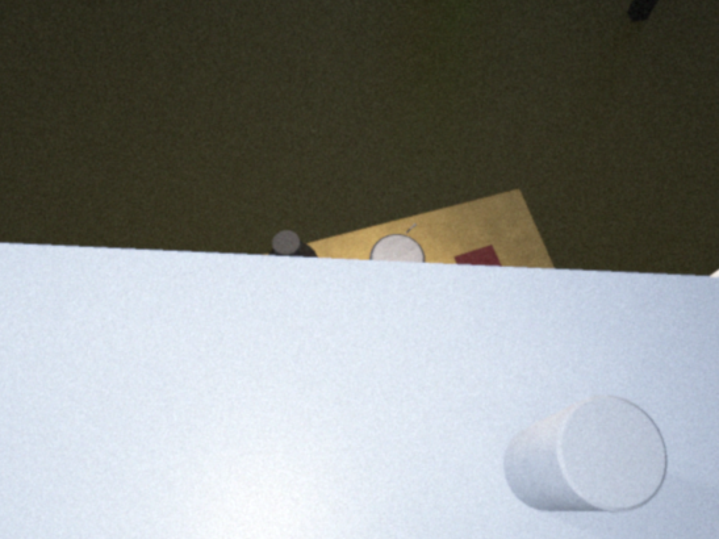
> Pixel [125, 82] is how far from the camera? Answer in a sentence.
Pixel [125, 82] appears at a camera distance of 218 cm.
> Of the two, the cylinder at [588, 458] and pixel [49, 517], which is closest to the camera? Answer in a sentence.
In the depth comparison of the cylinder at [588, 458] and pixel [49, 517], the closer one is the cylinder at [588, 458].
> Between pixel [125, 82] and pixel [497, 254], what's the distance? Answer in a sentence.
The vector from pixel [125, 82] to pixel [497, 254] has a length of 180 cm.
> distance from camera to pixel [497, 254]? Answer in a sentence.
From the look of it, pixel [497, 254] is 87 cm from the camera.
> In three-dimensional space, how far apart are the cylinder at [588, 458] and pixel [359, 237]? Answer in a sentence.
The Euclidean distance from the cylinder at [588, 458] to pixel [359, 237] measures 72 cm.
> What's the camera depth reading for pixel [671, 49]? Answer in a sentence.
Pixel [671, 49] lies at roughly 227 cm from the camera.
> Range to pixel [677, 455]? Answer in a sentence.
Along the camera's viewing axis, pixel [677, 455] is 25 cm out.
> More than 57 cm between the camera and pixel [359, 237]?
yes
